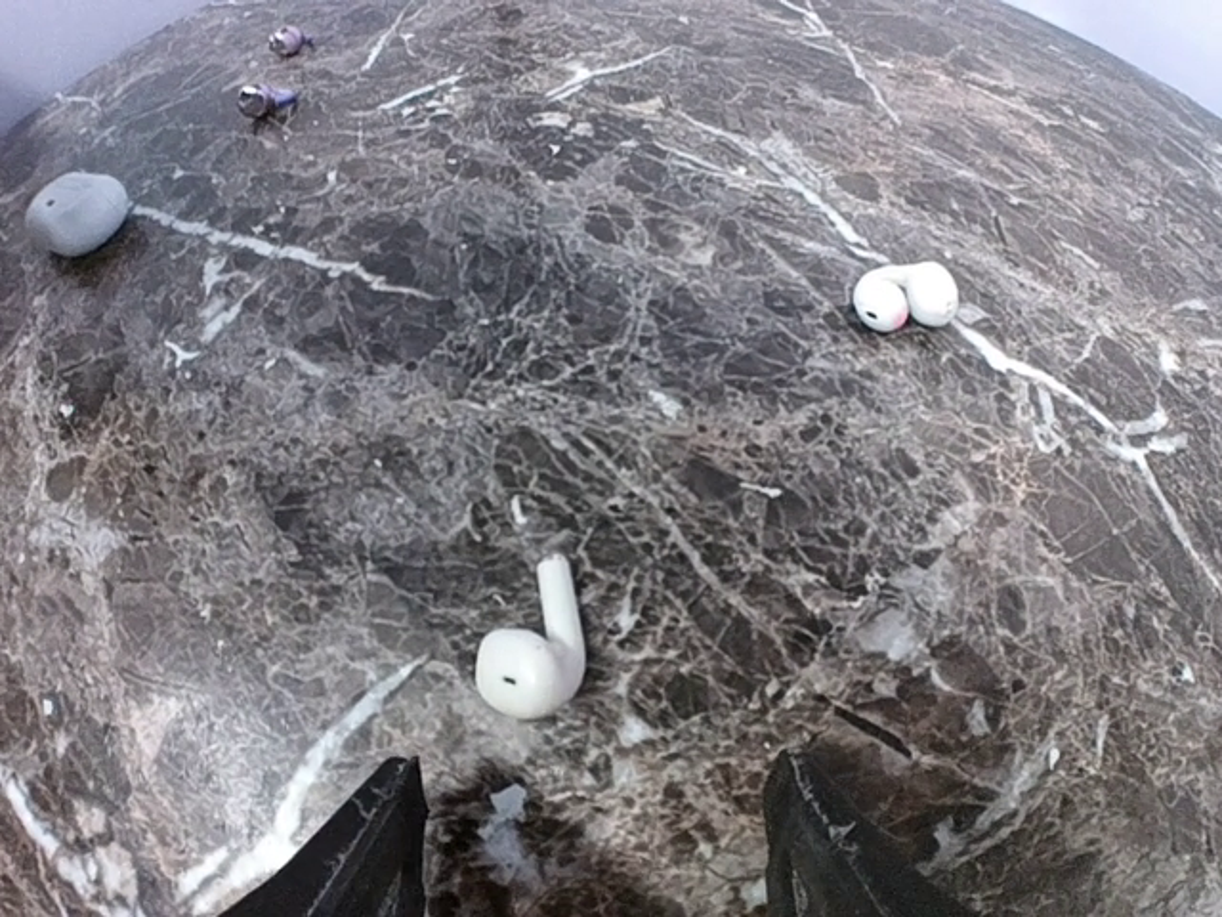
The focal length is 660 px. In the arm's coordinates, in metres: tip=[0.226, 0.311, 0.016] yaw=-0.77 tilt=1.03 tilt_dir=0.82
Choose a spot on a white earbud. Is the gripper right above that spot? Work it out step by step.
White earbud: pixel (527, 673)
Spot straight below the gripper: (597, 796)
Offset right in the picture ~ -0.010 m
Offset up in the picture ~ 0.019 m
Picture right, in the arm's axes = (cos(yaw), sin(yaw)) = (cos(-0.77), sin(-0.77)) = (0.718, -0.696)
Picture up, in the arm's axes = (-sin(yaw), cos(yaw)) = (0.696, 0.718)
Move = offset right * picture right + offset up * picture up = -0.010 * (0.718, -0.696) + 0.019 * (0.696, 0.718) = (0.006, 0.021) m
Goal = tip + move = (0.226, 0.311) + (0.006, 0.021) = (0.232, 0.332) m
Distance to move = sqrt(0.006**2 + 0.021**2) = 0.022 m
Lined up (within 0.02 m)? 0.022 >= 0.02, so no
